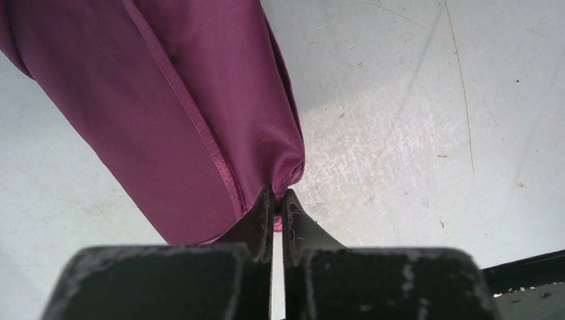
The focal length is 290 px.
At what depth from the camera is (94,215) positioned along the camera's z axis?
232 mm

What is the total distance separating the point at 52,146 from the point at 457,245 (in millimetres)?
318

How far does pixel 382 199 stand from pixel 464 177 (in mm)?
58

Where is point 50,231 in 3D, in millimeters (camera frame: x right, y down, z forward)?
(-198, 60, 241)

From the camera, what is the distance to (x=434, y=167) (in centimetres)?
20.0

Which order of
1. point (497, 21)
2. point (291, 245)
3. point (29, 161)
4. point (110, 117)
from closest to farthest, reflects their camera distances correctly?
point (291, 245)
point (497, 21)
point (110, 117)
point (29, 161)

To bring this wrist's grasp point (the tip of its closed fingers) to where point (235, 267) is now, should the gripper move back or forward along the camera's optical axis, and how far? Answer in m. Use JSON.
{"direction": "back", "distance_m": 0.113}

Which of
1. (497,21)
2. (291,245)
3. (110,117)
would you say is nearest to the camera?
(291,245)

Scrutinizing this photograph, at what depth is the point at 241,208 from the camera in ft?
0.703

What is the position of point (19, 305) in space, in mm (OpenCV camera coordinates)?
(-261, 142, 281)

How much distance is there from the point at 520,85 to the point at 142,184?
26.0 cm

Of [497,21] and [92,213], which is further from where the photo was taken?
[92,213]

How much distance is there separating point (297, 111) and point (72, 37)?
14.4 cm

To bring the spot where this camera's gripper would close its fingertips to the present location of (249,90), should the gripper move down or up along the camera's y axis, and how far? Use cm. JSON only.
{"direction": "up", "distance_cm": 6.0}

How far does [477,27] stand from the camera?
0.163 m

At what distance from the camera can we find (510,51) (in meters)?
0.167

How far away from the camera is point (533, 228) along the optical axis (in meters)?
0.216

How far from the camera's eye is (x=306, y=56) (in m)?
0.174

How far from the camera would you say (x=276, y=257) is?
0.084 metres

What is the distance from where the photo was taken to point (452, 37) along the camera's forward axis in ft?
0.544

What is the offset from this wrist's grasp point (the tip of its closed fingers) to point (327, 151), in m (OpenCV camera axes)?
(0.032, -0.024, 0.050)

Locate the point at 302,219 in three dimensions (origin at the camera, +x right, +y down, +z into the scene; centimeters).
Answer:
(0.7, 2.0, 9.9)

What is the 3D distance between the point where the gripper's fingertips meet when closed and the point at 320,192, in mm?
70

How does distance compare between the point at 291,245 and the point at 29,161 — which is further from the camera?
the point at 29,161

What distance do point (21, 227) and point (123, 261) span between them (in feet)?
0.964

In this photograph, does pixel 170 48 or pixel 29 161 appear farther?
pixel 29 161

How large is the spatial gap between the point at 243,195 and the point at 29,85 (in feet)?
0.528
